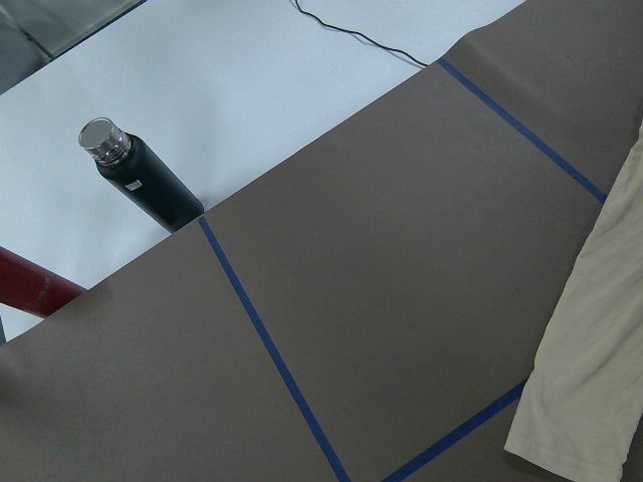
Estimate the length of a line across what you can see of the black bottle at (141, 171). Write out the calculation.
Actual span ~ 6.6 cm
Opposite edges: (121, 192), (156, 157)
Span in pixels = sqrt((156 - 121)**2 + (192 - 157)**2) = 49 px
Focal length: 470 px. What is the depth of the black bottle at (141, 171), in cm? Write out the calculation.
Depth = focal length * actual span / span in pixels = 470 * 6.6 / 49 = 63.3 cm
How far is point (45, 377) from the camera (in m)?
0.589
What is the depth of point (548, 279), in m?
0.496
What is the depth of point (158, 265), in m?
0.622
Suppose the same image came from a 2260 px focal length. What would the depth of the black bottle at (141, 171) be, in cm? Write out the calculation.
Depth = focal length * actual span / span in pixels = 2260 * 6.6 / 49 = 304.4 cm
